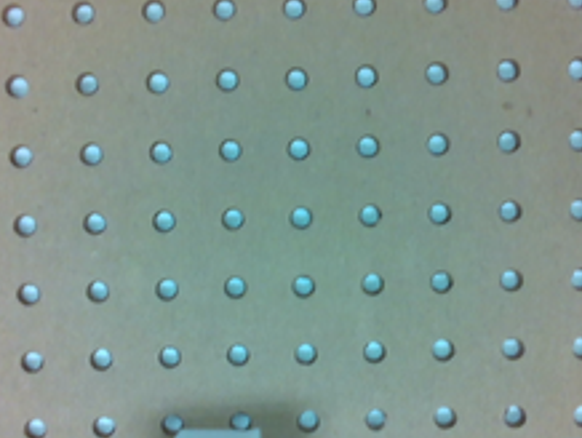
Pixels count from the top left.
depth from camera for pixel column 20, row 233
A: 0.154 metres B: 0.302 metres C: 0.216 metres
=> B
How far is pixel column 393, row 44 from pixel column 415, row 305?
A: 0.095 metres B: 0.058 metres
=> A
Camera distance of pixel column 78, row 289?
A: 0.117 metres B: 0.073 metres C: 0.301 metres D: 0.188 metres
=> C
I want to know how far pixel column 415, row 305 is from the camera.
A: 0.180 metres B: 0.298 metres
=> B
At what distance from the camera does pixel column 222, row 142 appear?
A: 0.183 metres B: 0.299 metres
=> B
